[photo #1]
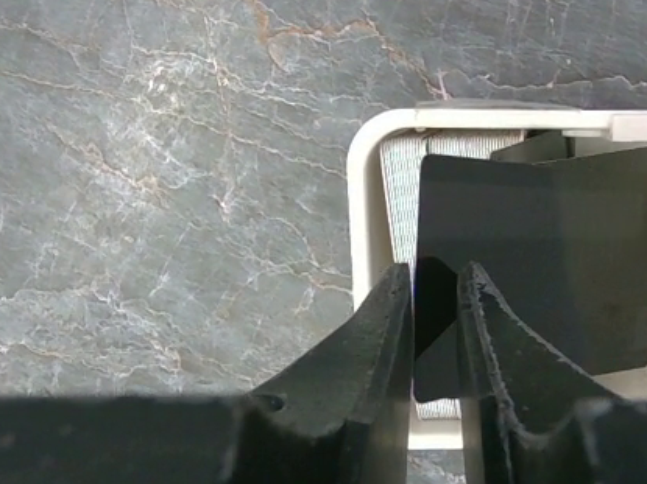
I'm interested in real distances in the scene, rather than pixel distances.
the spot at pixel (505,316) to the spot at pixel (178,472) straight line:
8.1 centimetres
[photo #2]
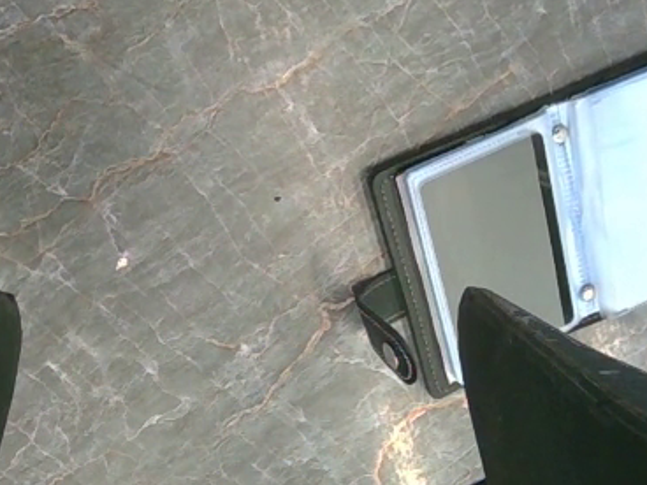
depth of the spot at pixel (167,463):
29.3 centimetres
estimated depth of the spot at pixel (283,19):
25.3 centimetres
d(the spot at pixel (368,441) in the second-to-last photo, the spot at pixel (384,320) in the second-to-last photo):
4.4 centimetres
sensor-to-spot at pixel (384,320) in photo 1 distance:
10.8 centimetres
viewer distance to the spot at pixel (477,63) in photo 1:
22.6 centimetres
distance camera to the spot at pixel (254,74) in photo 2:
25.5 centimetres
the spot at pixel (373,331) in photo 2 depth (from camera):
30.0 centimetres
